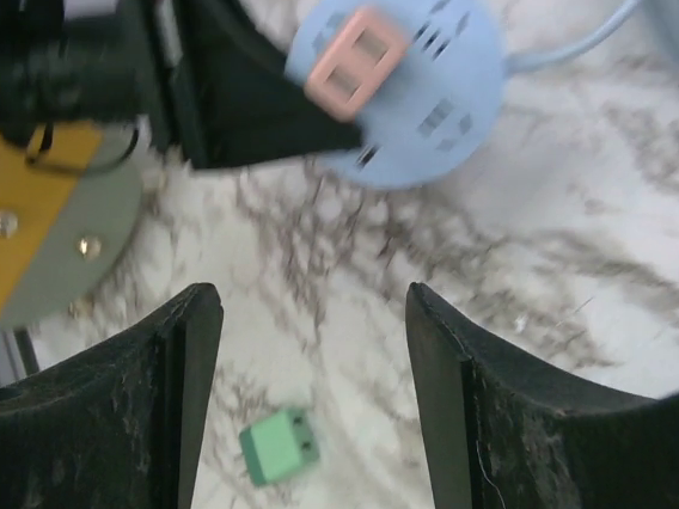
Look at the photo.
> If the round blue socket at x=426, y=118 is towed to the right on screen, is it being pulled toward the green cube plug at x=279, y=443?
no
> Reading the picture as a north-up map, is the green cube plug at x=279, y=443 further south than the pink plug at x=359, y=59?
yes
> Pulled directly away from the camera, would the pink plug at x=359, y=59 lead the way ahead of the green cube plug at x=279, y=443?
no
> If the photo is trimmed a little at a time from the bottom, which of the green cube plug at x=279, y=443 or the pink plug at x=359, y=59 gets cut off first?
the green cube plug
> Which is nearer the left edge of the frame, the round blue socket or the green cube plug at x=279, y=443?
the green cube plug
